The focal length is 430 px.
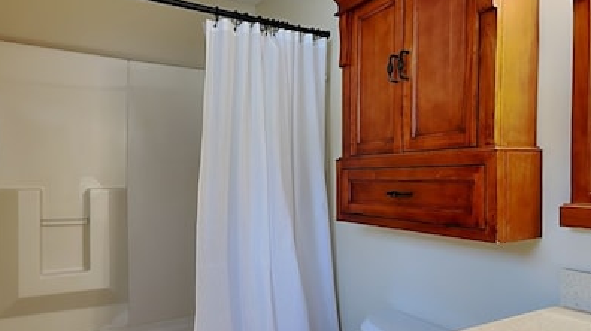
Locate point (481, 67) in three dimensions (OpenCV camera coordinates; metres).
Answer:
(0.44, -0.23, 1.06)

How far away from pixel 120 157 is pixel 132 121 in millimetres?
208

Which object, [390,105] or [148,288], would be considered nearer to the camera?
[390,105]

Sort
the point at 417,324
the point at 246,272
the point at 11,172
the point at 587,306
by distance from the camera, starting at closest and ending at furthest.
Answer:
the point at 587,306 < the point at 417,324 < the point at 246,272 < the point at 11,172

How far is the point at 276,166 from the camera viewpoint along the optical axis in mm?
1668

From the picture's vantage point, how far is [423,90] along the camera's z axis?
1224 millimetres

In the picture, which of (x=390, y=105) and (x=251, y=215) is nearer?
(x=390, y=105)

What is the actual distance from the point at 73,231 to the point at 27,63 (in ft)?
2.86

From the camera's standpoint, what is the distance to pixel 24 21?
2.07m

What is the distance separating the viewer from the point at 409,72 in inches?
50.0

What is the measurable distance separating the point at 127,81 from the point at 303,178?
1.21 m

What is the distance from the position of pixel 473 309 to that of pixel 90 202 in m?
1.89

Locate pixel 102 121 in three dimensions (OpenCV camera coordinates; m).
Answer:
(-1.04, -0.23, 2.26)

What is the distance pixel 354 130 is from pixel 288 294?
26.9 inches

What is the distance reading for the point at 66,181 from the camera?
216 cm

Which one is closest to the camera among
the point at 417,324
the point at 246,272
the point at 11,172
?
the point at 417,324

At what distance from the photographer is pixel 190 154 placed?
2.48 m

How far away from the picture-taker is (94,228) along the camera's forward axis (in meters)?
2.20

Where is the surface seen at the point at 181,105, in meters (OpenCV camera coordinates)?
(-0.66, -0.34, 2.47)

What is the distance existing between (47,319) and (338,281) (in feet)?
4.93

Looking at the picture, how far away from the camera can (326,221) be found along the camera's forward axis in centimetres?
179

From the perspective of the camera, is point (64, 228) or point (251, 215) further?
point (64, 228)

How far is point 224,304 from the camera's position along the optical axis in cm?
154
